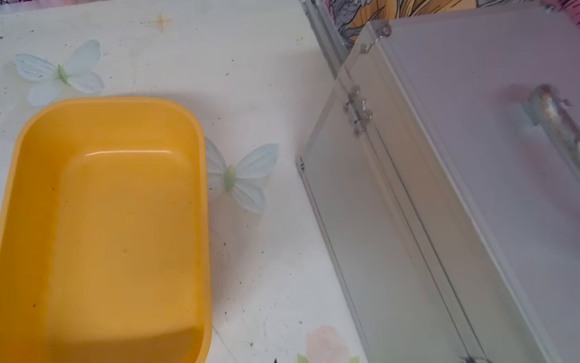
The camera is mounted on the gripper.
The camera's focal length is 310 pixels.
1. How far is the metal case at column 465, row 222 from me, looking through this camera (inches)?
roughly 7.2 inches
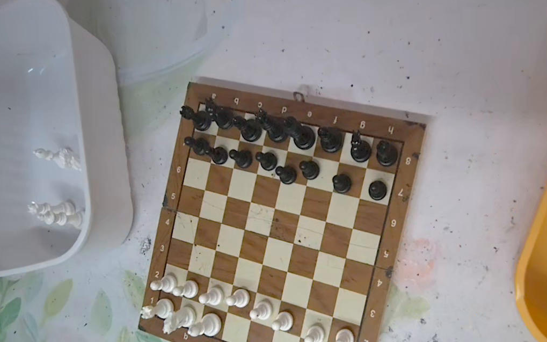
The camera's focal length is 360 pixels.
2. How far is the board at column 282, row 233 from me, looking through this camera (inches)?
roughly 13.2 inches
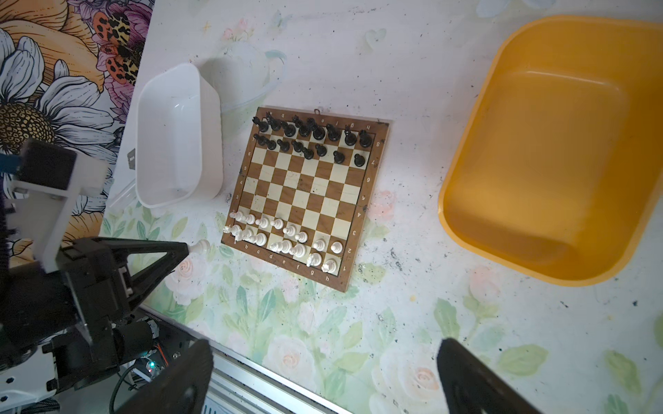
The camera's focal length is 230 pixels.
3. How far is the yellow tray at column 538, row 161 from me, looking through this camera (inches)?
roughly 11.1 inches
